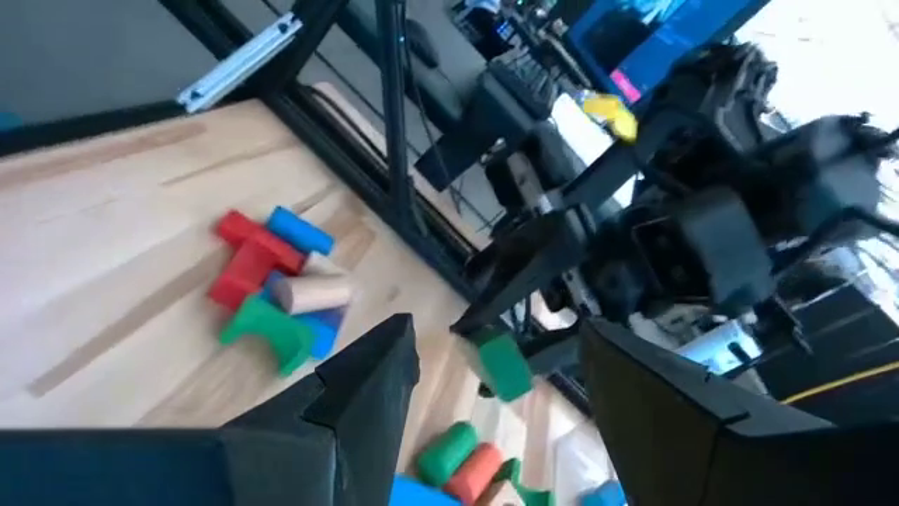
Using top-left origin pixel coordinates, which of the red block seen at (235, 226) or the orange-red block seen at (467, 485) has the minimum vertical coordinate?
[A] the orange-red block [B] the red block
B
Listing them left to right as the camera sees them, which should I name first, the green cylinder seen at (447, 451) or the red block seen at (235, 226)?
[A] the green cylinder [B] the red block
B
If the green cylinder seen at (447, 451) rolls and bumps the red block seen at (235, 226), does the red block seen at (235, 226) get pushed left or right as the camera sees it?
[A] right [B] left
B
